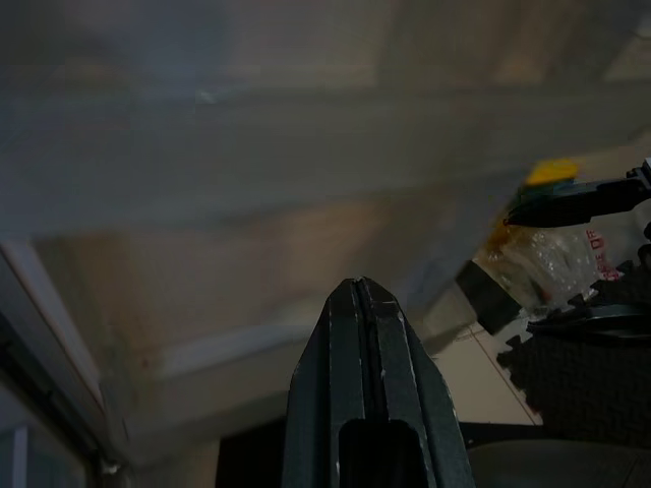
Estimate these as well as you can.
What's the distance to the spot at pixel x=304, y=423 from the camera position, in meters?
0.069 meters
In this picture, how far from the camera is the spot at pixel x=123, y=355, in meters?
0.390 meters
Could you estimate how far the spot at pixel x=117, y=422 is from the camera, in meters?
0.377 meters
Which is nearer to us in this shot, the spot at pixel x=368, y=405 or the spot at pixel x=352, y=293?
the spot at pixel x=368, y=405
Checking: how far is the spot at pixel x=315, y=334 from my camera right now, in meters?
0.087 meters
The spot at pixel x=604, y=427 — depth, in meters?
0.774 meters
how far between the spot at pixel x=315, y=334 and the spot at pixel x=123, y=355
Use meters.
0.369 meters
